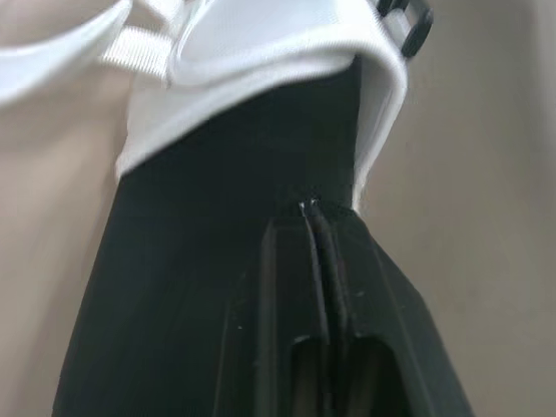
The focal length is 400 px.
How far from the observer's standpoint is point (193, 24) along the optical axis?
0.14m

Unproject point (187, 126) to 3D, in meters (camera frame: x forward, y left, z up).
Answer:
(0.108, 0.025, 0.022)

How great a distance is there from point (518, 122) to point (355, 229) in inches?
7.29

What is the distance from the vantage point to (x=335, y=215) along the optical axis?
3.05 inches

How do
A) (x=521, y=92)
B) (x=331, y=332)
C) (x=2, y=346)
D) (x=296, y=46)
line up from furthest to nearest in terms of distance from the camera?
(x=521, y=92)
(x=2, y=346)
(x=296, y=46)
(x=331, y=332)

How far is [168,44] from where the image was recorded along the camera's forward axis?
13.5cm

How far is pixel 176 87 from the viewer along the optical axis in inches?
4.63

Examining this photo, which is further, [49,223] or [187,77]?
[49,223]

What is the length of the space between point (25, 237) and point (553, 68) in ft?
0.98

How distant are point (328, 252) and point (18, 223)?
0.469ft

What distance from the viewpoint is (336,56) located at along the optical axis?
10.0cm

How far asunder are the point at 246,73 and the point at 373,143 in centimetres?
4.2

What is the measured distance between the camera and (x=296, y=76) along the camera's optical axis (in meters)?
0.10

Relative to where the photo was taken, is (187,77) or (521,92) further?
(521,92)

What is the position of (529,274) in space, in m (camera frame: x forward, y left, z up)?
(0.153, -0.097, -0.025)

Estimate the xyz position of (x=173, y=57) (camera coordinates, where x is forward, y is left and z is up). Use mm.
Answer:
(128, 34, 49)

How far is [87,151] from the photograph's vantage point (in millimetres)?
177

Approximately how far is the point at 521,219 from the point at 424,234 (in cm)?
4.6

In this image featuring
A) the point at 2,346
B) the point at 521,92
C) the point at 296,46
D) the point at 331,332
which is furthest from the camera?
the point at 521,92

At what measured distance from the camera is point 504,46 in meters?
0.25

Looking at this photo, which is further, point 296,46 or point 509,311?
point 509,311

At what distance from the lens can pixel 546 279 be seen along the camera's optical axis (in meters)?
0.15

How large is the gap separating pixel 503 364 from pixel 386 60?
4.22 inches
